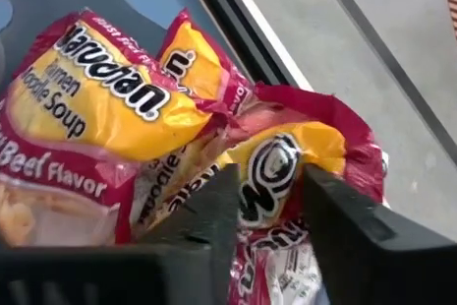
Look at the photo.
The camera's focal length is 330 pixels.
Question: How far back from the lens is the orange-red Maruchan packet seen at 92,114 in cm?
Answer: about 11 centimetres

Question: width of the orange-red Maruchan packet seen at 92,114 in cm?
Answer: about 8 centimetres

